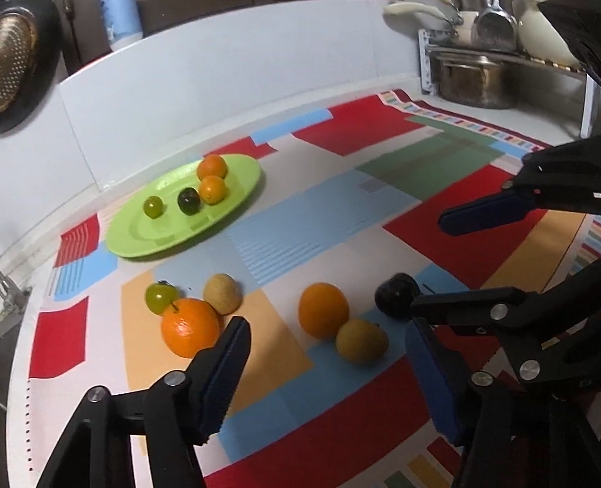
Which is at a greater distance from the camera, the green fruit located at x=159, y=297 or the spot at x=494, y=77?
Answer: The spot at x=494, y=77.
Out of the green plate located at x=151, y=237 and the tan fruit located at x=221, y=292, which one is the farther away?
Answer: The green plate.
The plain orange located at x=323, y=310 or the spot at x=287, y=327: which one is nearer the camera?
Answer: The plain orange located at x=323, y=310.
